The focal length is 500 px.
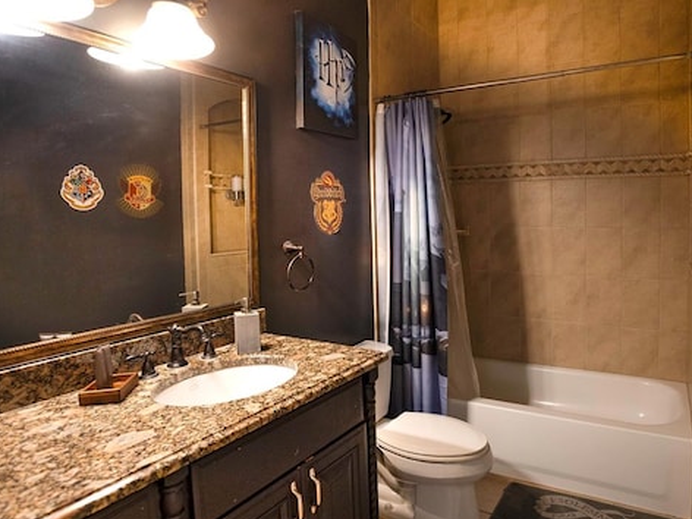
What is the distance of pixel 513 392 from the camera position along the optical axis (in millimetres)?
3075

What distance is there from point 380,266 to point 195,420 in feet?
5.16

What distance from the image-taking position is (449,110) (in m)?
3.25

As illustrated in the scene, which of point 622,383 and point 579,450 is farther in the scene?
point 622,383

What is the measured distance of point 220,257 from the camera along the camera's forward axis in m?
1.77

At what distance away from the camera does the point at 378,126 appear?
2.52 meters

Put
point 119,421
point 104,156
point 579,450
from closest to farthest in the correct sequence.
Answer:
point 119,421
point 104,156
point 579,450

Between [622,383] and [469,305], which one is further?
[469,305]

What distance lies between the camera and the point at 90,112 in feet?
4.61

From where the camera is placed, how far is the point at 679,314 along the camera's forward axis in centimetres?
261

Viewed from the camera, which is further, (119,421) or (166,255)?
(166,255)

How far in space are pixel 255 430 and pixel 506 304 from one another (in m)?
2.39

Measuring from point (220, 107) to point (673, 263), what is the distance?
245 centimetres

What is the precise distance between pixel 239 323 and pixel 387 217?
1.13 m

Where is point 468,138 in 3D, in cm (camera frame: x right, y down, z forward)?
(80, -79, 321)

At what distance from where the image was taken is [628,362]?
277 cm

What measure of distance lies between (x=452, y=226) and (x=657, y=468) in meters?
1.45

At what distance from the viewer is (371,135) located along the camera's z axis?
2548mm

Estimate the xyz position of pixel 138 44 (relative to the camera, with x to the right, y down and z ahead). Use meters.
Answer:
(-0.60, -0.62, 1.53)

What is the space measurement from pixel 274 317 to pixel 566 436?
144 cm

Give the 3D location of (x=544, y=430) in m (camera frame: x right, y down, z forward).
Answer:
(0.94, 0.81, 2.25)

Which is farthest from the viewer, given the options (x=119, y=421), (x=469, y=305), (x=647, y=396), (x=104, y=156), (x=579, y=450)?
(x=469, y=305)

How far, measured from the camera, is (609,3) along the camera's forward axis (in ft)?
8.90
